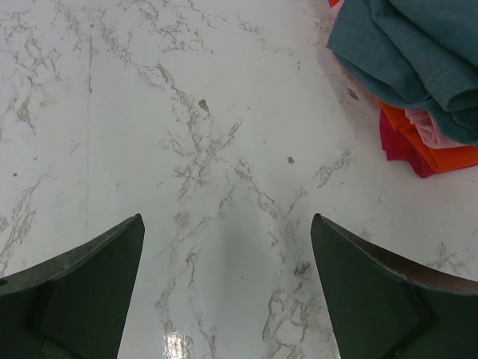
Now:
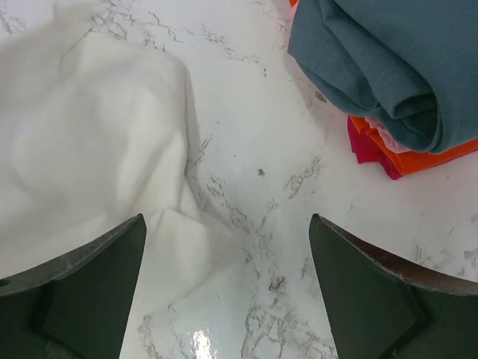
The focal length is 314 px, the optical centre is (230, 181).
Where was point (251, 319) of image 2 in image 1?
[274, 302]
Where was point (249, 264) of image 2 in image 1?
[274, 248]
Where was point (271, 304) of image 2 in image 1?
[295, 289]
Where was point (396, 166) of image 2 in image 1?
[430, 163]
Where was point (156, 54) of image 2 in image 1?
[188, 36]
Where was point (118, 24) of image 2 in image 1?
[149, 3]
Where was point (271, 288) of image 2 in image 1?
[296, 273]
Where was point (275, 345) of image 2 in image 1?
[298, 329]
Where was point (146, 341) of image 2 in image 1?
[164, 317]
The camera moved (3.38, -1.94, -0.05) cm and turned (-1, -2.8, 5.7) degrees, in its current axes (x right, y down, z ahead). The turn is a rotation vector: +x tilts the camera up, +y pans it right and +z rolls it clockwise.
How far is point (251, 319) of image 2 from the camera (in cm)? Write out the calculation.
In image 1: (274, 302)
Lens distortion: small
Corrected for the turn = (274, 302) rotated by (1, 2.8, -5.7) degrees = (301, 291)
Shift in x = 301 - 251 = 50 px
Pixels from centre = 301 - 230 = 71 px
Depth = (focal length · move right - pixels from centre · move ahead) / shift = (314 · 3.38 - 71 · (-0.05)) / 50 = (1061.32 - (-3.55)) / 50 = 1064.87 / 50 = 21.3 cm
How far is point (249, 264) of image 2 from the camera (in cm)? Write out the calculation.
In image 1: (274, 248)
Lens distortion: small
Corrected for the turn = (274, 248) rotated by (1, 2.8, -5.7) degrees = (296, 237)
Shift in x = 296 - 249 = 47 px
Pixels from centre = 296 - 230 = 66 px
Depth = (focal length · move right - pixels from centre · move ahead) / shift = (314 · 3.38 - 66 · (-0.05)) / 47 = (1061.32 - (-3.3)) / 47 = 1064.62 / 47 = 22.7 cm
